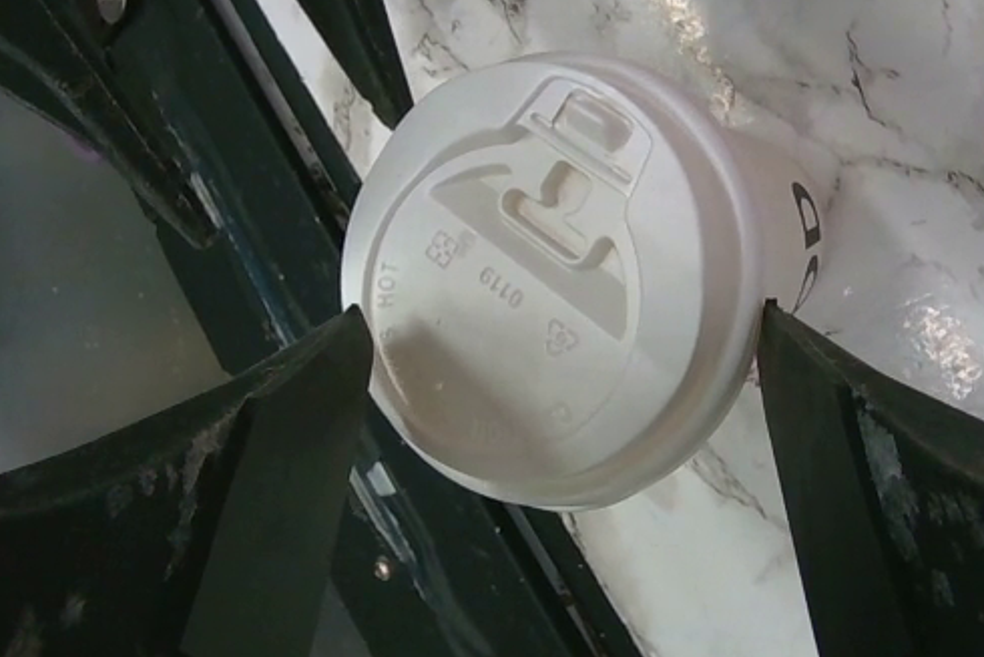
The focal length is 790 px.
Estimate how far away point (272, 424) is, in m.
0.10
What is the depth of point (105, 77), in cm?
12.5
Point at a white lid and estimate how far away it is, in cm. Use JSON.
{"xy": [555, 258], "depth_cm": 14.4}
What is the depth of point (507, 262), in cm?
14.7
